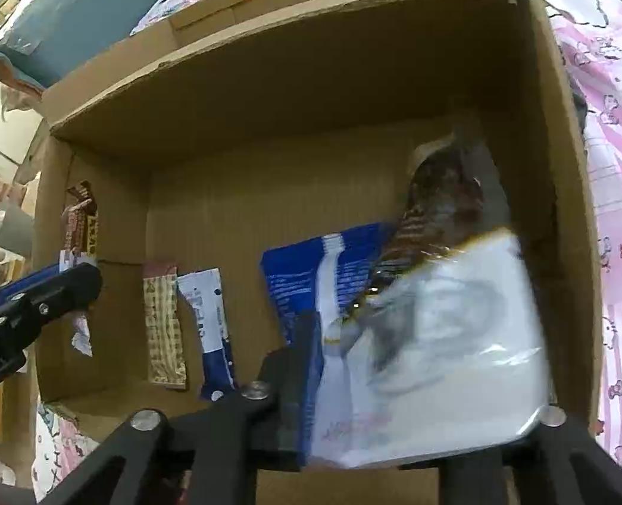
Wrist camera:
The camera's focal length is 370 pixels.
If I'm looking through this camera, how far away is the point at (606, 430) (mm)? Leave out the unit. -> 127
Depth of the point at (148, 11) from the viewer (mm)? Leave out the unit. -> 594
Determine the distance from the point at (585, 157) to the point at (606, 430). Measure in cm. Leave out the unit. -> 15.1
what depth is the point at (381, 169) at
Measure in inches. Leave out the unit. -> 8.0
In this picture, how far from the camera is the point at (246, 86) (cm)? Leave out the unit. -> 16.3
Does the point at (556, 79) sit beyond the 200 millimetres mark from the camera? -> no
